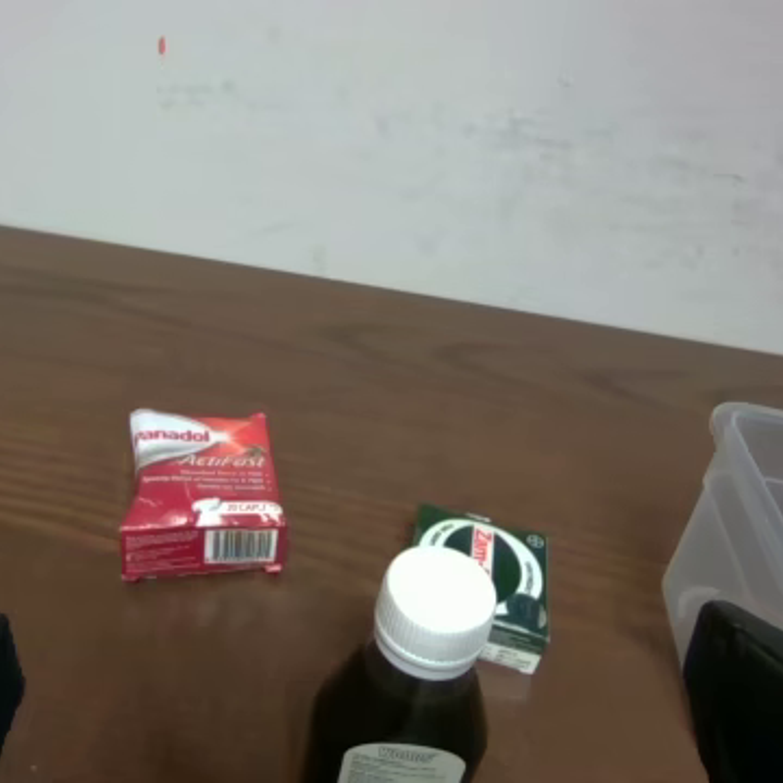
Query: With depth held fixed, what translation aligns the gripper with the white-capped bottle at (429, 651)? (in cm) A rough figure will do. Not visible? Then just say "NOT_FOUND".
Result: Just 2 centimetres right and 6 centimetres down.
